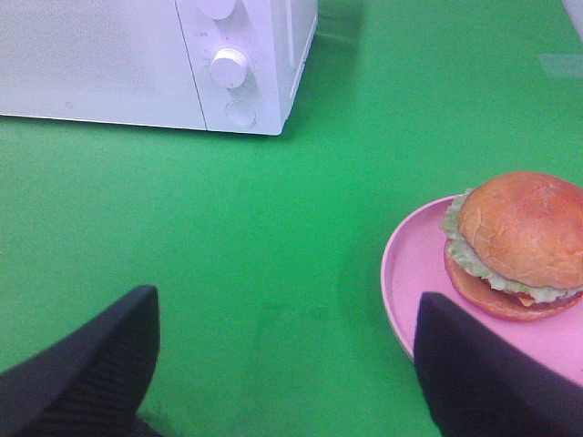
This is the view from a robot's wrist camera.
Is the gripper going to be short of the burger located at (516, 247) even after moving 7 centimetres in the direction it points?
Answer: Yes.
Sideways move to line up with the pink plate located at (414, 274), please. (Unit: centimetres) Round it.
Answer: 11 right
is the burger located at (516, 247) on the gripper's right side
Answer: Yes.
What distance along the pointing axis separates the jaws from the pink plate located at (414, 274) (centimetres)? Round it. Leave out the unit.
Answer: 24
